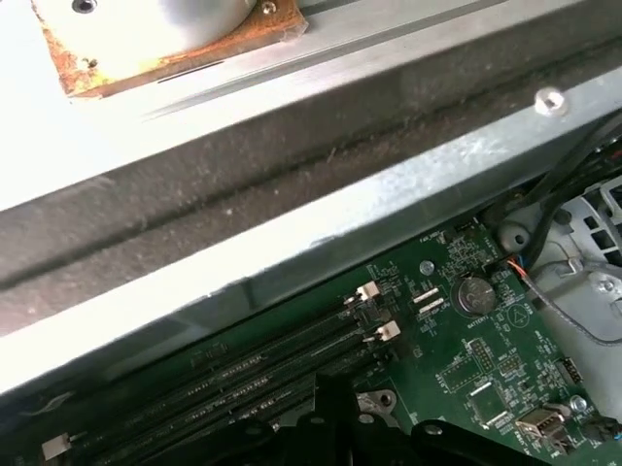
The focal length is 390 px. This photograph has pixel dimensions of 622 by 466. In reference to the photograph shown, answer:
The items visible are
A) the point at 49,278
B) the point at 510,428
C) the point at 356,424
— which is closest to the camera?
the point at 49,278

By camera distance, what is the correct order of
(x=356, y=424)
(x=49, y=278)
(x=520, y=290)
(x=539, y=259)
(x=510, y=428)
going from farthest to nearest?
(x=539, y=259) > (x=520, y=290) > (x=510, y=428) > (x=356, y=424) > (x=49, y=278)

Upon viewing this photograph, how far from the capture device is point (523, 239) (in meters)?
0.23

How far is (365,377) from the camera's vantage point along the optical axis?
18.4 centimetres

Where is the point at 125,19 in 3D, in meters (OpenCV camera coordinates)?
(-0.105, -0.123, 0.214)

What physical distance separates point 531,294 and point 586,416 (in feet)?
0.21

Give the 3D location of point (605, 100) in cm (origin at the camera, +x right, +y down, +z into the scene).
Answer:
(4.5, -2.1, 5.8)

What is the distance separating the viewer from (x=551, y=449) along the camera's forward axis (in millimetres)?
185

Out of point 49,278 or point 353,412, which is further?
point 353,412

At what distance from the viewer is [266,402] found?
0.17 meters

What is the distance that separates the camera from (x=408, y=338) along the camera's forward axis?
19.3cm

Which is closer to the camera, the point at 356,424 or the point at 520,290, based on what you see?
the point at 356,424

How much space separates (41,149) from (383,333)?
217mm

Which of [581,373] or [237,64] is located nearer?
[581,373]

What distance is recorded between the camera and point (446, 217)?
0.21m

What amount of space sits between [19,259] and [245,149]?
0.03 metres

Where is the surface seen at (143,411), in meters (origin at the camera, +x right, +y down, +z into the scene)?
(-0.075, 0.077, 0.169)

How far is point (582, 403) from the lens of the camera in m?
0.19

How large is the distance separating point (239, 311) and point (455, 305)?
111 millimetres

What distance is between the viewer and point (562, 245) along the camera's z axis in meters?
0.24

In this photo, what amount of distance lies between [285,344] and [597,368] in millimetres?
178

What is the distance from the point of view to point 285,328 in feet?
0.61

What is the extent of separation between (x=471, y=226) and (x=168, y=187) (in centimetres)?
20.1
